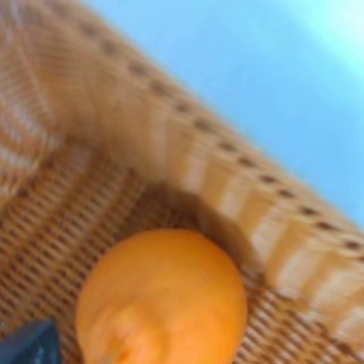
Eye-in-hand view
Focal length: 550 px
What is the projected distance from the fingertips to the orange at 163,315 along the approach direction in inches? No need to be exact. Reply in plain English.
Estimated 4 inches.
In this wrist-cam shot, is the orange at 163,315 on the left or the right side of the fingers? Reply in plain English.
Left, that's it.
